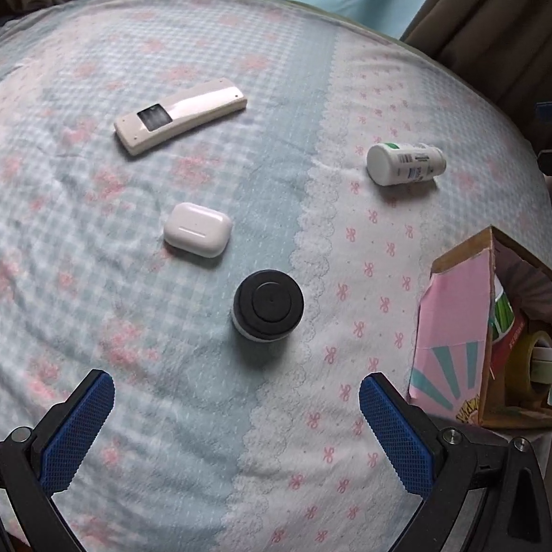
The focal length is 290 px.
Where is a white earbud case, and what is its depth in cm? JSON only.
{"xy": [198, 229], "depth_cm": 25.1}
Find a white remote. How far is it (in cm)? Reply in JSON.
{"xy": [180, 115], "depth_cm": 28.0}
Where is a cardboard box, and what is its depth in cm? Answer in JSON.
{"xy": [456, 327], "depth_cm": 20.6}
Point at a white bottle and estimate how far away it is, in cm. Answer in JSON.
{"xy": [406, 163], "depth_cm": 26.1}
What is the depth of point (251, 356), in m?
0.24
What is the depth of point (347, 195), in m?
0.29
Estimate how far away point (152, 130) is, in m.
0.27
